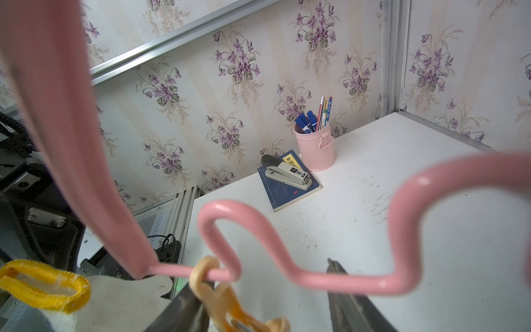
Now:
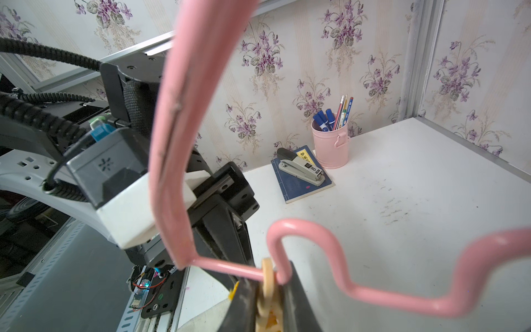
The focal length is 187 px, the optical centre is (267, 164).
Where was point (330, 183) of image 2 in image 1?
[318, 185]
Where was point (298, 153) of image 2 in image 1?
[284, 158]
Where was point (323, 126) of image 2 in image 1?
[305, 128]
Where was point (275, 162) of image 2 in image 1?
[261, 170]
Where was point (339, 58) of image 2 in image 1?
[316, 60]
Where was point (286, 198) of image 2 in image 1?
[274, 206]
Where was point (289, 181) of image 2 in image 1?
[276, 188]
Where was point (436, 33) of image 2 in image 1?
[407, 28]
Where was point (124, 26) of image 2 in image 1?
[91, 45]
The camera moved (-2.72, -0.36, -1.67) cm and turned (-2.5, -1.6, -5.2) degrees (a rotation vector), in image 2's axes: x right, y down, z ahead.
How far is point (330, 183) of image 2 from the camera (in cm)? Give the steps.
Same point in image 1: (318, 185)
Lens distortion: small
Corrected for the turn = (318, 185) rotated by (2.5, 1.6, 5.2) degrees = (322, 182)
Parallax in x = 322 − 330 = -8 px, too small to triangulate
Depth ≈ 47.6 cm
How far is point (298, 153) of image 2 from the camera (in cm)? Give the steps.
Same point in image 1: (284, 158)
Lens distortion: small
Corrected for the turn = (284, 158) rotated by (2.5, 1.6, 5.2) degrees = (290, 152)
Parallax in x = 290 − 298 = -8 px, too small to triangulate
Depth ≈ 60.1 cm
